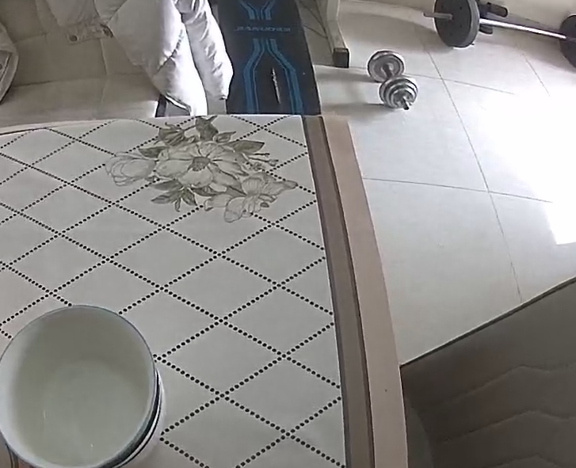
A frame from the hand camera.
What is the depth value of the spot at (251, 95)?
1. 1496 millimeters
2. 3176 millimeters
1
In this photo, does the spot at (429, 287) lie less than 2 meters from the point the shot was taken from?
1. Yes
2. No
1
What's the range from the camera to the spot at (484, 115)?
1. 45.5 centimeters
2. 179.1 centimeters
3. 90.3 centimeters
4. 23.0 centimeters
2
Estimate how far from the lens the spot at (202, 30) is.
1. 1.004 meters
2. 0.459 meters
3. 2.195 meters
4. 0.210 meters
1
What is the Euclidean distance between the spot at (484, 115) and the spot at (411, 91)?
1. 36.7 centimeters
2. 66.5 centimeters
1
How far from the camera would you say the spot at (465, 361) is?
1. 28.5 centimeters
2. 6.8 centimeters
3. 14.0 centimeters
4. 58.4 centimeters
4
